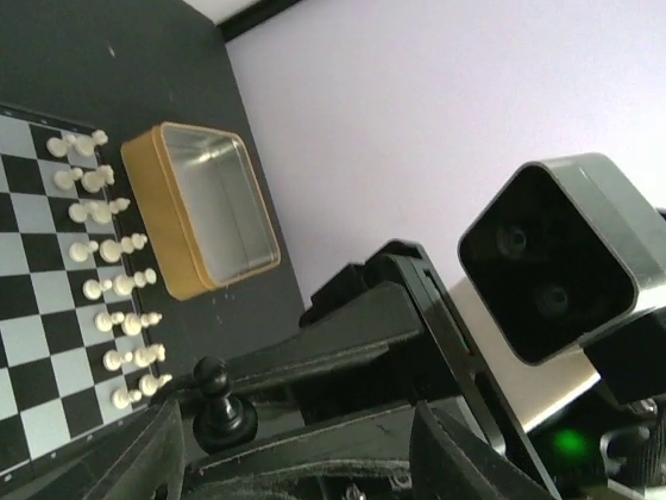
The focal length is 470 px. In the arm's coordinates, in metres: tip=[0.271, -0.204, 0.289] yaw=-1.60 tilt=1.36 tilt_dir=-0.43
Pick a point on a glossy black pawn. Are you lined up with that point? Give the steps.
Glossy black pawn: at (226, 422)
Where the gripper would land if it went straight down: (298, 431)
Gap right in the picture ≈ 0.002 m
Gap up in the picture ≈ 0.006 m
Picture right, in the arm's axes = (cos(yaw), sin(yaw)) = (cos(-1.60), sin(-1.60)) = (-0.029, -1.000)
Picture up, in the arm's axes = (-sin(yaw), cos(yaw)) = (1.000, -0.029)
Move = gap right × picture right + gap up × picture up = 0.002 × (-0.029, -1.000) + 0.006 × (1.000, -0.029) = (0.006, -0.002) m
Goal = tip + move = (0.271, -0.204) + (0.006, -0.002) = (0.277, -0.206) m
Length of the move = √(0.006² + (-0.002)²) = 0.006 m
Lined up (within 0.02 m)? 0.006 < 0.02, so yes
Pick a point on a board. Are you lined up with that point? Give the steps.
Board: at (14, 386)
Where the gripper would land if it went straight down: (298, 431)
Gap right in the picture ≈ 0.077 m (as if seen from straight overhead; perspective puts the point's pixel left of the landing spot)
Gap up in the picture ≈ 0.097 m
Picture right, in the arm's axes = (cos(yaw), sin(yaw)) = (cos(-1.60), sin(-1.60)) = (-0.029, -1.000)
Picture up, in the arm's axes = (-sin(yaw), cos(yaw)) = (1.000, -0.029)
Move = gap right × picture right + gap up × picture up = 0.077 × (-0.029, -1.000) + 0.097 × (1.000, -0.029) = (0.095, -0.080) m
Goal = tip + move = (0.271, -0.204) + (0.095, -0.080) = (0.366, -0.284) m
Length of the move = √(0.095² + (-0.080)²) = 0.124 m
Lined up (within 0.02 m)? 0.124 ≥ 0.02, so no
